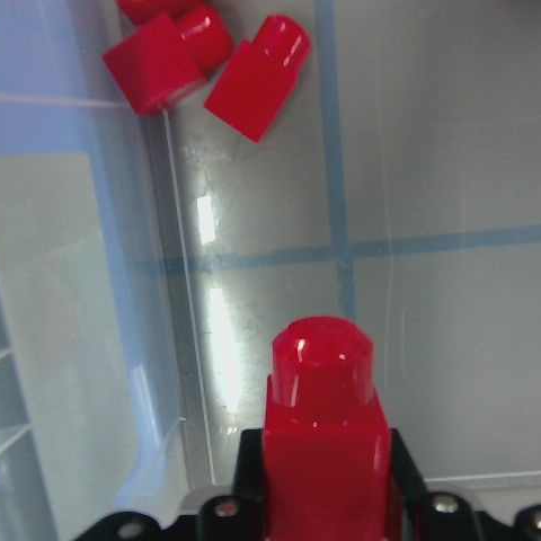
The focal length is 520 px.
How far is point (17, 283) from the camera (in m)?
0.174
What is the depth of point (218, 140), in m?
0.289
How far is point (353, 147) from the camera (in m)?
0.290
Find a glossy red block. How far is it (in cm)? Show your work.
Position in the image: (327, 436)
Edges: (264, 428), (388, 428)
Size in pixels = 388 - 264 = 124 px
Actual size ≈ 2.9 cm
Distance = focal length · actual size / size in pixels = 520 · 2.9 / 124 = 12.2 cm
